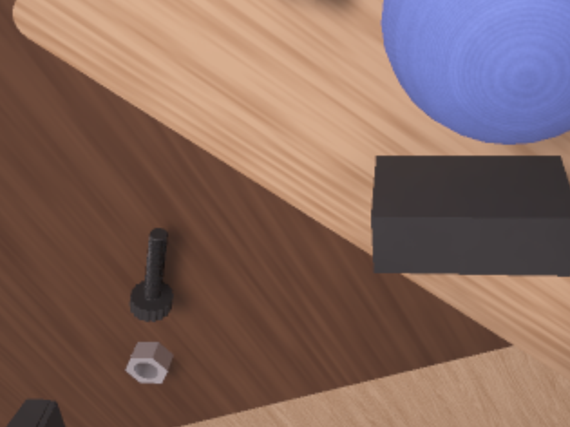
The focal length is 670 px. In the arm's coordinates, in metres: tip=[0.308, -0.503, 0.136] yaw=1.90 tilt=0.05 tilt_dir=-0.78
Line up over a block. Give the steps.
Block: pixel (473, 216)
Going straight down, the gripper lands at: (390, 49)
Error right in the picture ≈ 0.030 m
Error up in the picture ≈ -0.044 m
Picture right, in the arm's axes = (cos(yaw), sin(yaw)) = (cos(1.90), sin(1.90)) = (-0.323, 0.946)
Picture up, in the arm's axes = (-sin(yaw), cos(yaw)) = (-0.946, -0.323)
Move = error right × picture right + error up × picture up = 0.030 × (-0.323, 0.946) + (-0.044) × (-0.946, -0.323) = (0.032, 0.043) m
Target = tip + move = (0.308, -0.503) + (0.032, 0.043) = (0.340, -0.460) m
Length of the move = √(0.032² + 0.043²) = 0.054 m
Lined up before moving (within 0.02 m)? 0.054 ≥ 0.02, so no
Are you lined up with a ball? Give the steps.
Ball: pixel (514, 13)
Going straight down, the gripper lands at: (390, 49)
Error right in the picture ≈ 0.029 m
Error up in the picture ≈ 0.045 m
Picture right, in the arm's axes = (cos(yaw), sin(yaw)) = (cos(1.90), sin(1.90)) = (-0.323, 0.946)
Picture up, in the arm's axes = (-sin(yaw), cos(yaw)) = (-0.946, -0.323)
Move = error right × picture right + error up × picture up = 0.029 × (-0.323, 0.946) + 0.045 × (-0.946, -0.323) = (-0.052, 0.013) m
Target = tip + move = (0.308, -0.503) + (-0.052, 0.013) = (0.256, -0.490) m
Length of the move = √((-0.052)² + 0.013²) = 0.054 m
Lined up (within 0.02 m)? 0.054 ≥ 0.02, so no
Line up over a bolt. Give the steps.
Bolt: pixel (152, 290)
Going straight down, the gripper lands at: (390, 49)
Error right in the picture ≈ -0.102 m
Error up in the picture ≈ -0.117 m
Picture right, in the arm's axes = (cos(yaw), sin(yaw)) = (cos(1.90), sin(1.90)) = (-0.323, 0.946)
Picture up, in the arm's axes = (-sin(yaw), cos(yaw)) = (-0.946, -0.323)
Move = error right × picture right + error up × picture up = -0.102 × (-0.323, 0.946) + (-0.117) × (-0.946, -0.323) = (0.144, -0.059) m
Target = tip + move = (0.308, -0.503) + (0.144, -0.059) = (0.452, -0.562) m
Length of the move = √(0.144² + (-0.059)²) = 0.156 m
Lined up before moving (within 0.02 m)? 0.156 ≥ 0.02, so no
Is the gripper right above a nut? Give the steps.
Nut: pixel (149, 362)
Going straight down, the gripper lands at: (390, 49)
Error right in the picture ≈ -0.114 m
Error up in the picture ≈ -0.172 m
Picture right, in the arm's axes = (cos(yaw), sin(yaw)) = (cos(1.90), sin(1.90)) = (-0.323, 0.946)
Picture up, in the arm's axes = (-sin(yaw), cos(yaw)) = (-0.946, -0.323)
Move = error right × picture right + error up × picture up = -0.114 × (-0.323, 0.946) + (-0.172) × (-0.946, -0.323) = (0.200, -0.052) m
Target = tip + move = (0.308, -0.503) + (0.200, -0.052) = (0.508, -0.555) m
Length of the move = √(0.200² + (-0.052)²) = 0.207 m
Lined up (within 0.02 m)? 0.207 ≥ 0.02, so no
